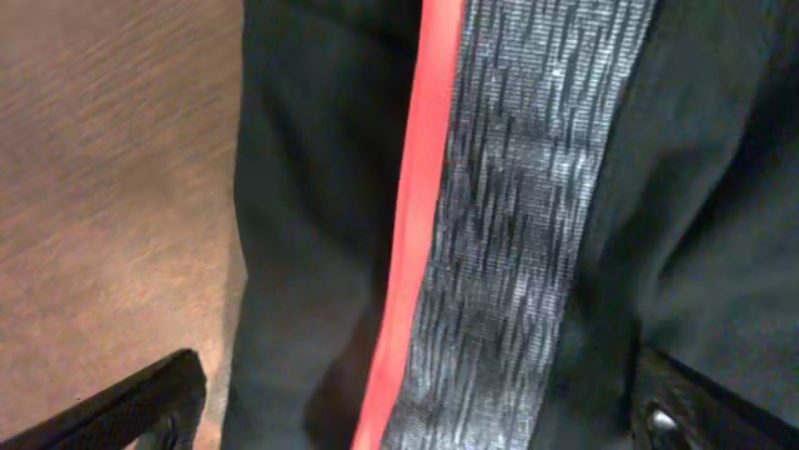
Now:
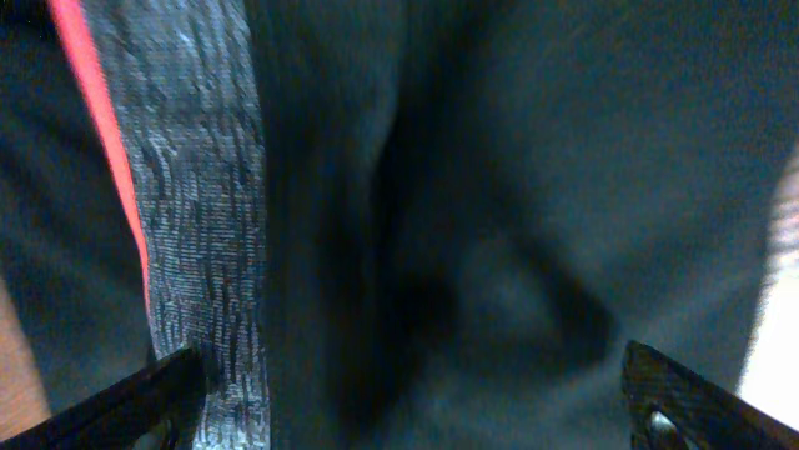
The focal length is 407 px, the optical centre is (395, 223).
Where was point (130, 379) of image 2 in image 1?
on the gripper
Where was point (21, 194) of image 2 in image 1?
[259, 170]
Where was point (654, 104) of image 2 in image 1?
out of view
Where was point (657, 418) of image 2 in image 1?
on the gripper
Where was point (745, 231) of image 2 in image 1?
out of view
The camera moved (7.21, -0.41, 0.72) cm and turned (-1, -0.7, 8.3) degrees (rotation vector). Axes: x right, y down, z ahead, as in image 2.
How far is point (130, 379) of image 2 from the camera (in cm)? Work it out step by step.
Same point in image 1: it moves with the camera, so can't triangulate
Depth by eye: about 7.3 cm
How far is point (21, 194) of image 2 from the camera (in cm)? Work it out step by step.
Same point in image 1: (259, 170)
Lens distortion: small
With the camera's turn undone = (259, 170) rotated by (1, 0.7, -8.3) degrees = (258, 183)
Disparity in x = 258 - 21 = 237 px
Pixels from centre = 258 - 395 = -137 px
Depth = (focal length * move right - pixels from centre * move ahead) / disparity = (407 * 7.21 - (-137) * 0.72) / 237 = (2934.47 - (-98.64)) / 237 = 3033.11 / 237 = 12.8 cm
